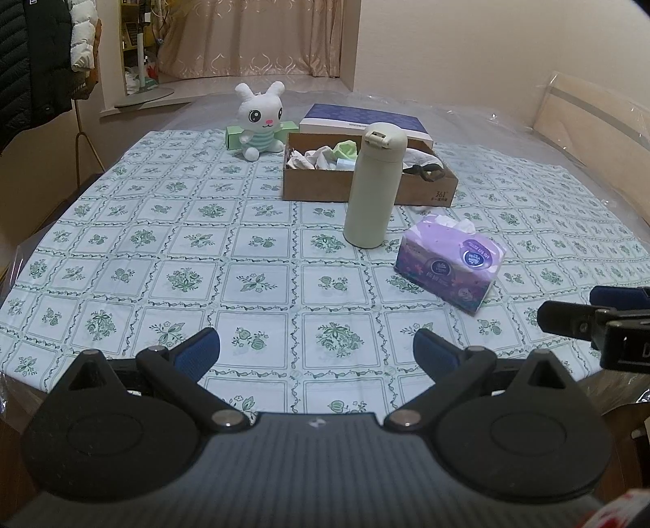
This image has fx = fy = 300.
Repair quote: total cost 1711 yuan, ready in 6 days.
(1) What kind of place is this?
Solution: A room in a home
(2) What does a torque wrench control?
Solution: How tightly a fastener is turned
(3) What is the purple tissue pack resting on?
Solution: A patterned tablecloth
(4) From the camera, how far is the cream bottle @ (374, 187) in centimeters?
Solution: 40 cm
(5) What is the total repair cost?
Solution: The total repair cost is 1711 yuan.
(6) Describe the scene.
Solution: A table covered with a white cloth with green leafy patterns holds a white rabbit figure, an open brown box of cloths, a cream bottle and a purple tissue pack. Black gripper parts with dark blue tips reach in from the bottom and right. Behind the table are a beige curtain and some jackets hanging on the left.
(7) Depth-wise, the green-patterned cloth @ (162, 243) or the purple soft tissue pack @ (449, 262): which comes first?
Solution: the purple soft tissue pack
